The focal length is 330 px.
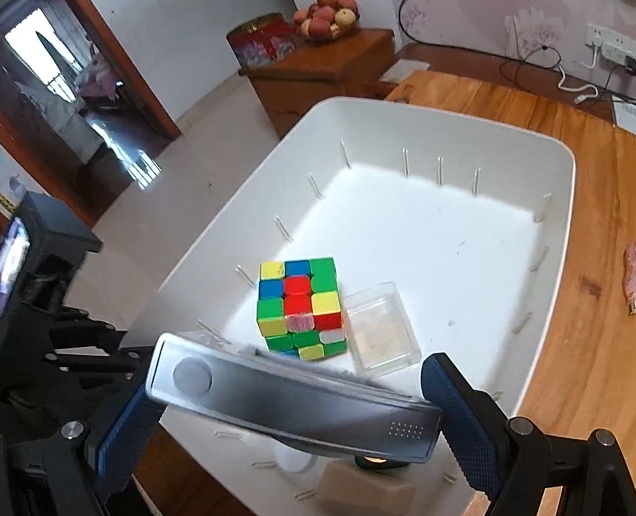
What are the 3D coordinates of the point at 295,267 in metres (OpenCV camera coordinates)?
(-0.017, 0.007, 0.246)

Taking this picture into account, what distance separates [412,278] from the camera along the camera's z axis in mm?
280

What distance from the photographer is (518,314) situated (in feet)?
0.752

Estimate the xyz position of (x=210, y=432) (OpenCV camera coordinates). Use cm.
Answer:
(-7.7, 12.7, 20.9)

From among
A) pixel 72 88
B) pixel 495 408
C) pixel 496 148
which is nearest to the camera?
pixel 495 408

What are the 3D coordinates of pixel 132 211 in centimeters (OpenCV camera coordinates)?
(-108.3, -28.0, 172.4)

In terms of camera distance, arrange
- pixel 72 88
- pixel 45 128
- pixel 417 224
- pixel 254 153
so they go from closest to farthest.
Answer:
1. pixel 417 224
2. pixel 254 153
3. pixel 45 128
4. pixel 72 88

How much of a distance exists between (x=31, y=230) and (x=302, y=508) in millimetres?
220

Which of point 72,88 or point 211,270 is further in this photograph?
point 72,88

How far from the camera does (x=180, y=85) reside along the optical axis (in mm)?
1978

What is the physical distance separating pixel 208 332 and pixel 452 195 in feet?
0.891

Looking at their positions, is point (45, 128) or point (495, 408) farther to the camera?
point (45, 128)

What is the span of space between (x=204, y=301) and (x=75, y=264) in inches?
6.12

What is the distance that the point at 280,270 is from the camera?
244 millimetres

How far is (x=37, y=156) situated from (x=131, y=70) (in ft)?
2.756

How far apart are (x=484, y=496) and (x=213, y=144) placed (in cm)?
200.1

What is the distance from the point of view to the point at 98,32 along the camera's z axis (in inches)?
52.07

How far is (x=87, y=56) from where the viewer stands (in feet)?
6.904

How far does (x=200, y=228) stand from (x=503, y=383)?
55.93 inches

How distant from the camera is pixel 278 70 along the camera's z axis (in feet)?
3.507

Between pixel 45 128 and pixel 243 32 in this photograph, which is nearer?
pixel 243 32

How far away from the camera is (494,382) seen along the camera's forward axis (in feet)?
0.674

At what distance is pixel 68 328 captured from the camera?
0.615 feet
